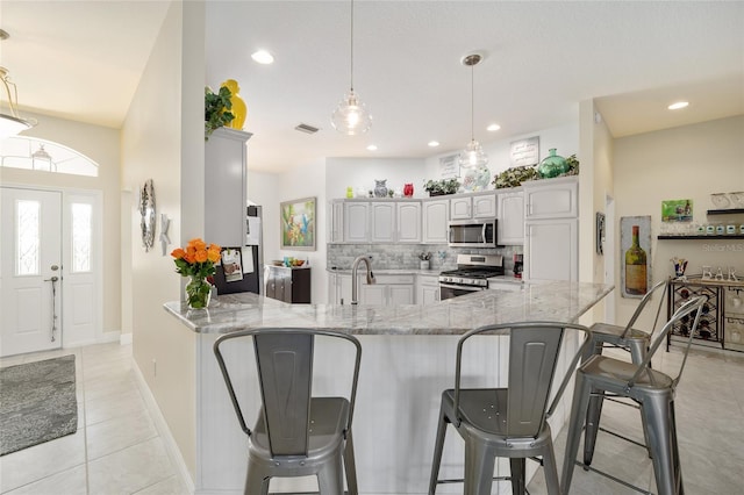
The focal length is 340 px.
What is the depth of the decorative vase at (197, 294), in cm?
176.7
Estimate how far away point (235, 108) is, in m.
2.385
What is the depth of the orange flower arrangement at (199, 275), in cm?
175.2
